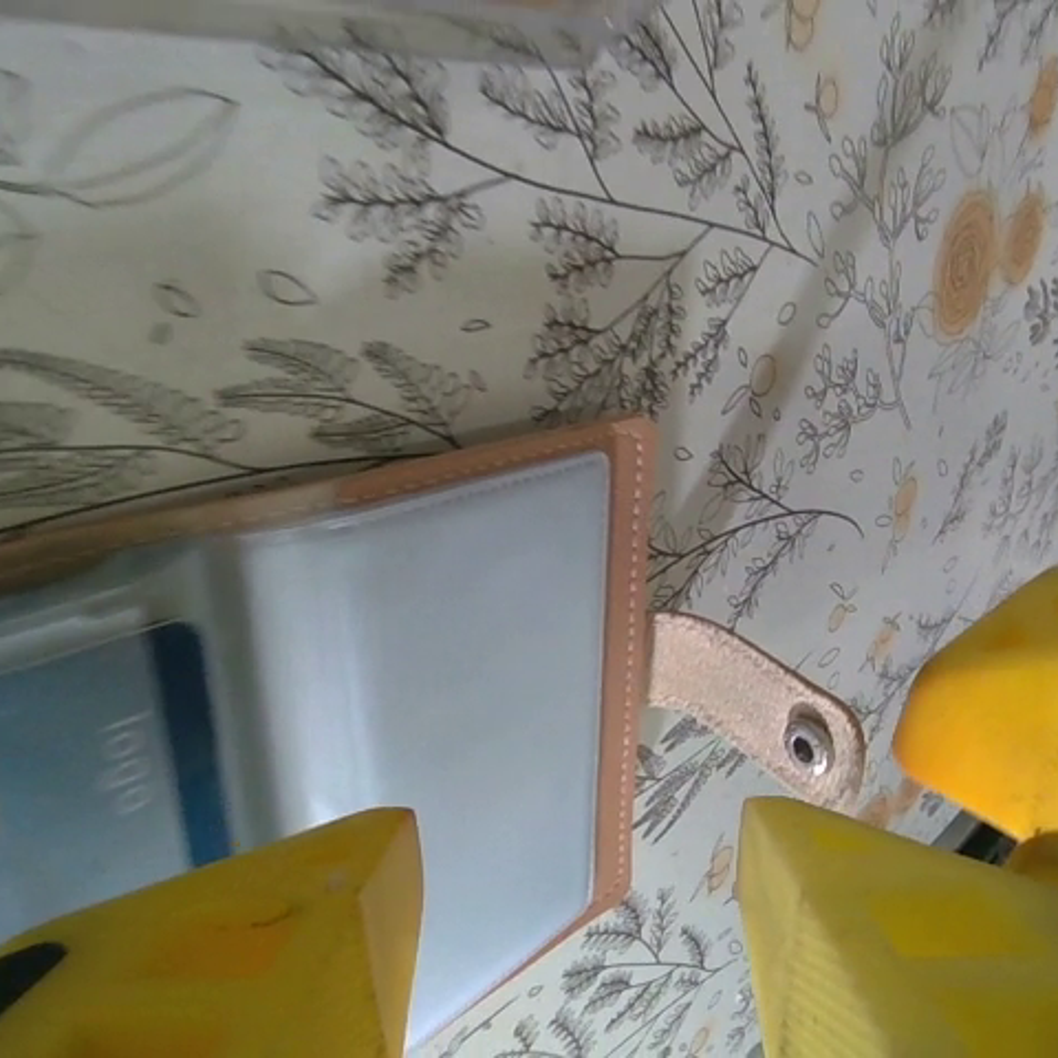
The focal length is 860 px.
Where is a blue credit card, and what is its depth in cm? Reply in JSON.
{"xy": [7, 776], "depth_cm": 8.2}
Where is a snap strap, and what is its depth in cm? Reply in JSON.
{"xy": [761, 710], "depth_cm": 15.5}
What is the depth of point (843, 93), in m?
0.171
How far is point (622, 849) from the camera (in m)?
0.175
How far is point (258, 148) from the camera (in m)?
0.095
